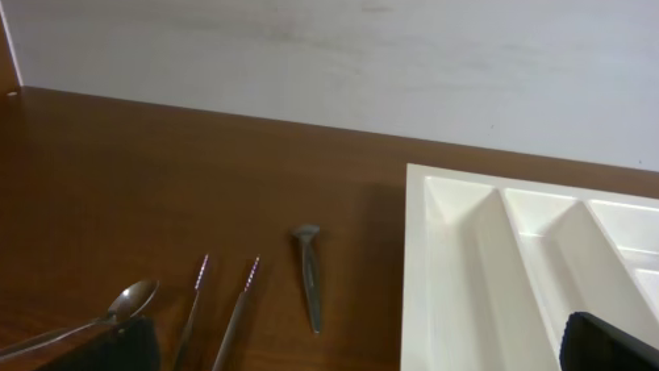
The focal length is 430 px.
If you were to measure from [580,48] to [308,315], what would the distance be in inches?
18.84

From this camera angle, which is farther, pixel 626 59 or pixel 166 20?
pixel 166 20

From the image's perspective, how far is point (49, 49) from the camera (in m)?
0.635

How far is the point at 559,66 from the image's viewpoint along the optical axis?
1.753ft

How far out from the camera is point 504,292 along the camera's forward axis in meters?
0.323

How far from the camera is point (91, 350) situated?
7.9 centimetres

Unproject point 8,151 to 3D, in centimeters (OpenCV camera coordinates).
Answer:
(-34.9, -3.7, 49.2)

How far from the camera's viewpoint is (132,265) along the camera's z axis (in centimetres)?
35.0

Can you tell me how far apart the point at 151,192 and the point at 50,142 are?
177 mm

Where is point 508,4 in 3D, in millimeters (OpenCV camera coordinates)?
(222, -224, 511)

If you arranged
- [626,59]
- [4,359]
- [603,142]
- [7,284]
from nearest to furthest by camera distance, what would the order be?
[4,359], [7,284], [626,59], [603,142]

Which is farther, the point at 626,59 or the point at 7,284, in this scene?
the point at 626,59

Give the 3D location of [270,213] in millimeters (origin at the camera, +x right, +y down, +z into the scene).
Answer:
(-57, 28, 424)

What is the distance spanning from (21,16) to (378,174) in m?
0.540

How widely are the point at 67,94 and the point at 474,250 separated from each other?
614mm

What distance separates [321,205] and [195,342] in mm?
192

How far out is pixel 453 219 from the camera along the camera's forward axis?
421mm

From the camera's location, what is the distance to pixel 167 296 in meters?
0.323

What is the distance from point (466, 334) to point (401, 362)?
4.25 inches

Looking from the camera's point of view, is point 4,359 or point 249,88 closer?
point 4,359

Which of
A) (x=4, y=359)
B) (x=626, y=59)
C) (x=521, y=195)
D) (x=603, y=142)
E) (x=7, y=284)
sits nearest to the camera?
(x=4, y=359)

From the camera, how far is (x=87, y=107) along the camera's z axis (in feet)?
2.027

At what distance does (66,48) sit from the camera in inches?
24.82
